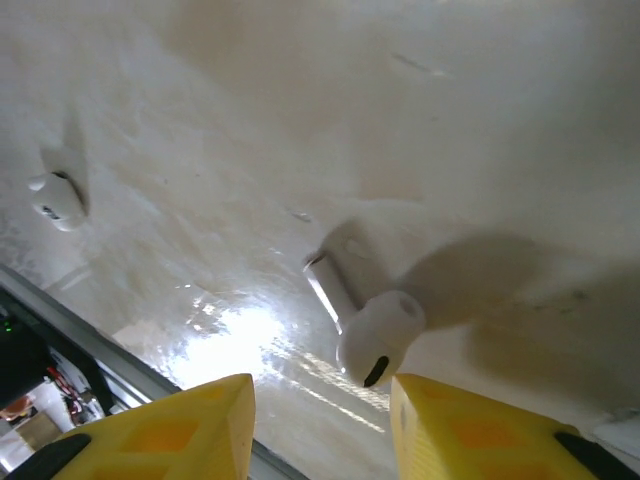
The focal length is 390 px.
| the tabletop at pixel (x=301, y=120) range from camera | 8.0 centimetres |
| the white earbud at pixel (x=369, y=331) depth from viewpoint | 8.2 centimetres |
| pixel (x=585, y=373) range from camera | 7.1 centimetres |
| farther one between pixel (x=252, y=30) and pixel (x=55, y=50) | Pixel (x=55, y=50) |
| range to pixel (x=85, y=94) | 12.2 centimetres |
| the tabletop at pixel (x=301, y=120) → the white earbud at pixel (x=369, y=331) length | 4.6 centimetres |
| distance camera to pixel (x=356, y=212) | 8.3 centimetres |
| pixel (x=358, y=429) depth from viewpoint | 12.3 centimetres |
